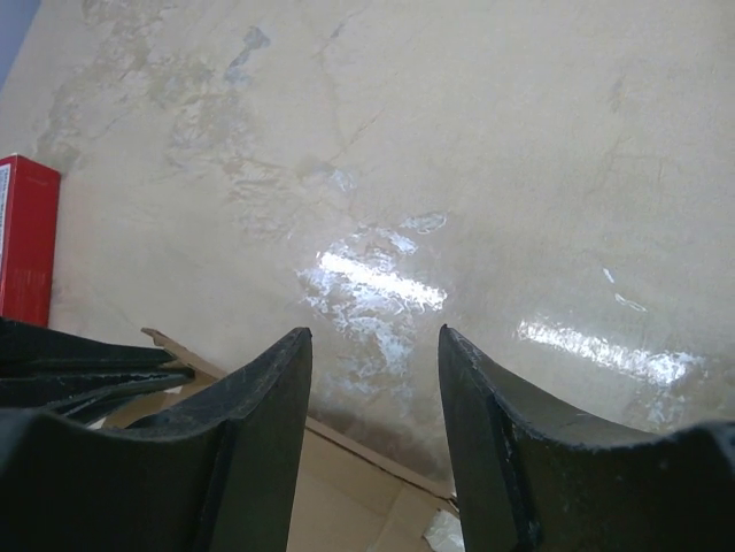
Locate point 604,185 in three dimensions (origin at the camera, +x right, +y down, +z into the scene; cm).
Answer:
(13.8, -5.9, 27.2)

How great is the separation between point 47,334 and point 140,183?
0.273 metres

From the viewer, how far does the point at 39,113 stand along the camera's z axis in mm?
493

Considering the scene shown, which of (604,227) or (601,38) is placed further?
(601,38)

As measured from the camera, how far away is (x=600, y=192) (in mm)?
272

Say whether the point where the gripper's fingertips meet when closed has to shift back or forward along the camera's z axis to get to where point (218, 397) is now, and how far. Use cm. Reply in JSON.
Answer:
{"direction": "back", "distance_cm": 6.2}

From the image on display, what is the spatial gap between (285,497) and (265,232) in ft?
0.878

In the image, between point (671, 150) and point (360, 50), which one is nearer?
point (671, 150)

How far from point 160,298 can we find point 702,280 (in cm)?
38.2

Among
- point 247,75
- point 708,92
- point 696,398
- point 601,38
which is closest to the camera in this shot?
point 696,398

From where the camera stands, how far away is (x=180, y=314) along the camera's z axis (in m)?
0.365

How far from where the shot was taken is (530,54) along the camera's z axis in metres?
0.306

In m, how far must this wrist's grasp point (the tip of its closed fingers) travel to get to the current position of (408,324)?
0.149

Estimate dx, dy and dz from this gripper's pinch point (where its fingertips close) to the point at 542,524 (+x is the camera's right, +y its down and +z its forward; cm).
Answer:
(2.4, 1.6, -8.8)

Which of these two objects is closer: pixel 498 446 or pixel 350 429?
pixel 498 446

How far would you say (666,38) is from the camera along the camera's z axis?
0.907 ft

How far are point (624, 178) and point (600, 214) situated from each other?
0.026m

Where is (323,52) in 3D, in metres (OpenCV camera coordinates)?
(-0.044, -0.190, 0.370)

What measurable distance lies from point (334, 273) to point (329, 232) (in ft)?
0.102

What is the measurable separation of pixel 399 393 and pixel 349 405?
0.035m

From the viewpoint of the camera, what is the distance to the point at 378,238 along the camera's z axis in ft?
1.040

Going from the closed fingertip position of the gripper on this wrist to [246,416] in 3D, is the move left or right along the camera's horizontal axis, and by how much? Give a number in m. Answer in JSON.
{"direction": "left", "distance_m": 0.021}

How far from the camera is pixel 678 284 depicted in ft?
0.811

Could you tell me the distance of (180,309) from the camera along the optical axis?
366mm

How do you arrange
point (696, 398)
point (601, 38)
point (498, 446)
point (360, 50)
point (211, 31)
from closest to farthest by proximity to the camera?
point (498, 446) < point (696, 398) < point (601, 38) < point (360, 50) < point (211, 31)

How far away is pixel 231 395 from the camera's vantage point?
0.291 ft

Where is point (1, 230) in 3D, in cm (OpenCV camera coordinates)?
(-33.8, -4.7, 40.3)
